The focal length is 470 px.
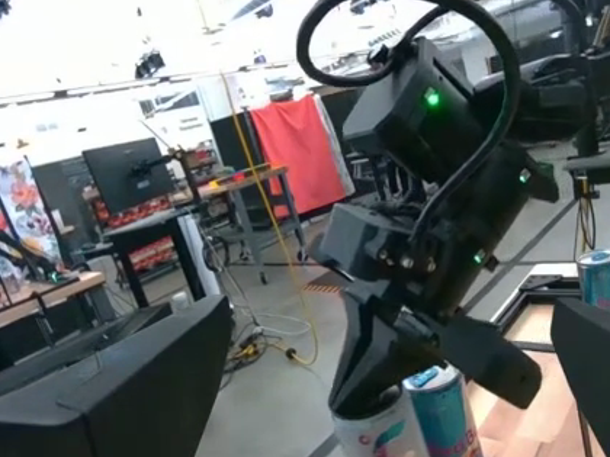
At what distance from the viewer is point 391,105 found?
256mm

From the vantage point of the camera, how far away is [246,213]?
182.59 inches

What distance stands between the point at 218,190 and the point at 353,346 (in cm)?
391.5

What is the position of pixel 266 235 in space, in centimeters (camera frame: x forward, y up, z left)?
(509.3, -7.8, 39.9)

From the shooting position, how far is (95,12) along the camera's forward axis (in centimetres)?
459.0

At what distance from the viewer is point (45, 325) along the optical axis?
8.667 ft

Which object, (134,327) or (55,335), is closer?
(134,327)

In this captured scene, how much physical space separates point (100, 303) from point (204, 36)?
345.1 cm

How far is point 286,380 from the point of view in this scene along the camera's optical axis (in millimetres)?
2532

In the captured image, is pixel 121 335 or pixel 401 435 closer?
pixel 401 435

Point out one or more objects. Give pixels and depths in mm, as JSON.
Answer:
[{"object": "blue can", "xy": [450, 427], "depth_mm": 347}, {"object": "white can", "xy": [375, 441], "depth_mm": 310}]

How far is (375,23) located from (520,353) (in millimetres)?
5503

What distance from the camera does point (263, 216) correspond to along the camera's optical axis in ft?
16.542

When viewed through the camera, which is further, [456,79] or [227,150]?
[227,150]

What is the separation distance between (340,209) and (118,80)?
16.778 feet

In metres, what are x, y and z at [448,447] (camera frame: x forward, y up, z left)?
(0.349, -0.169, -0.110)

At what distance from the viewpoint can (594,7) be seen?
98.5 centimetres

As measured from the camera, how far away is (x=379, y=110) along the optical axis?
10.46 inches
